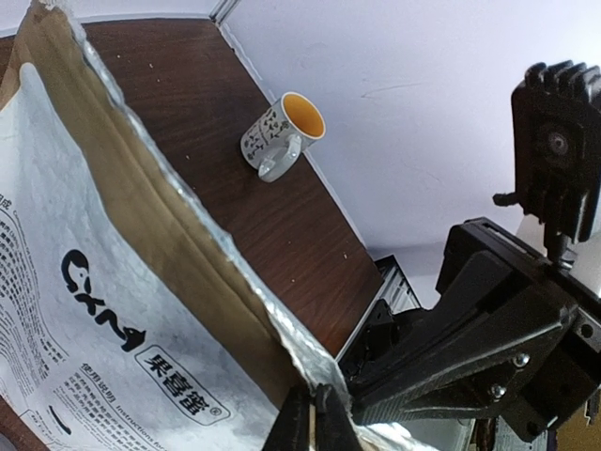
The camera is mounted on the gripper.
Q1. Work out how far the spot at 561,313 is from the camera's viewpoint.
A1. 8.7 cm

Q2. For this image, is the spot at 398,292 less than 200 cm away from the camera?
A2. Yes

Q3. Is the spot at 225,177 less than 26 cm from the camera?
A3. No

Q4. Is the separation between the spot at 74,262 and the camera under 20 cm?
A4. Yes

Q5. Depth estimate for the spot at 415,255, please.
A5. 66.4 cm

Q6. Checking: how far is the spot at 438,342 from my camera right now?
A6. 9.8 cm

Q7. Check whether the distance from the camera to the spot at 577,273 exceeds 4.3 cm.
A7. Yes

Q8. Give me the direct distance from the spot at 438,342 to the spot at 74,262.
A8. 12.6 cm

